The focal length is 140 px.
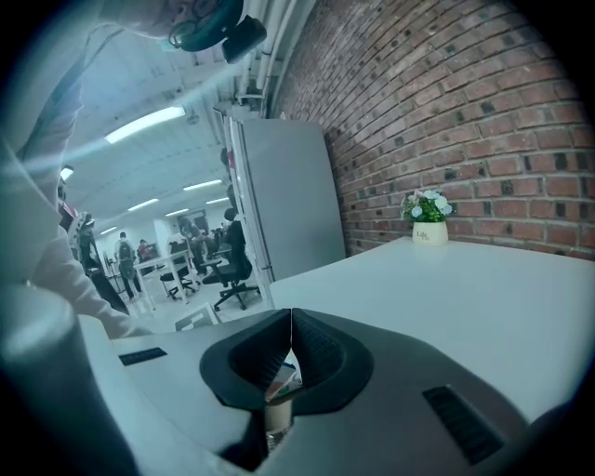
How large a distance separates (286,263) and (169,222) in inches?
156.74

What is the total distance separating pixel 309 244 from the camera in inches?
31.03

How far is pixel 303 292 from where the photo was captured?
0.31 meters

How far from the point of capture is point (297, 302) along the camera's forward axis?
0.28 meters

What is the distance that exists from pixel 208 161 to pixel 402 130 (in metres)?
3.70

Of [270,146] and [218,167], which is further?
[218,167]

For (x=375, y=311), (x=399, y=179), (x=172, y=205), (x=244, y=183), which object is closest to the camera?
(x=375, y=311)

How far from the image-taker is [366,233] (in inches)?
29.92

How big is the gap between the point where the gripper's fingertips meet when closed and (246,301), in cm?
175.7

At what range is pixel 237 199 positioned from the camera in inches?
44.02

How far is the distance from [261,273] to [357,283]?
54.5 cm

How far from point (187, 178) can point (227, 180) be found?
1077 mm

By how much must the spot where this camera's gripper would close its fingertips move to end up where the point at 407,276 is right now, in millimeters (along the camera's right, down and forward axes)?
(249, 33, 151)

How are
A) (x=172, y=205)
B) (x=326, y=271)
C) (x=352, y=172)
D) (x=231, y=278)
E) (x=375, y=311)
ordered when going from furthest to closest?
1. (x=172, y=205)
2. (x=231, y=278)
3. (x=352, y=172)
4. (x=326, y=271)
5. (x=375, y=311)

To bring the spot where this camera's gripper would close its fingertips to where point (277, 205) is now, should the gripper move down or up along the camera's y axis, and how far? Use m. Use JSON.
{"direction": "up", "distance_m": 0.219}

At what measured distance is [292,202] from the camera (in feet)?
2.42

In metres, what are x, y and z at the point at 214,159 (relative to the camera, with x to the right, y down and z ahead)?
(-1.950, -1.835, 2.750)

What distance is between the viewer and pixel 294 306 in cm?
26.3

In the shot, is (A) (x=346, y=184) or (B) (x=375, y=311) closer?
(B) (x=375, y=311)

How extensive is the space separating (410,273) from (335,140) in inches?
34.35

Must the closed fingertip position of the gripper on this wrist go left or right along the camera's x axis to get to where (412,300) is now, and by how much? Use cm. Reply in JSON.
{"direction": "right", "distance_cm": 20.2}

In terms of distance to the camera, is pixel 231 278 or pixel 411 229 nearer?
pixel 411 229

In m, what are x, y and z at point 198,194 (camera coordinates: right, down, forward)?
(-2.583, -1.122, 3.129)

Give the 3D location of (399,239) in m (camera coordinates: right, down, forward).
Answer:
(0.423, 0.007, 0.510)

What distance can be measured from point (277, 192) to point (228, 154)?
528 mm

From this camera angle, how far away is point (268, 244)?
0.71 metres

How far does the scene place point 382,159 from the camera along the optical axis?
537 mm
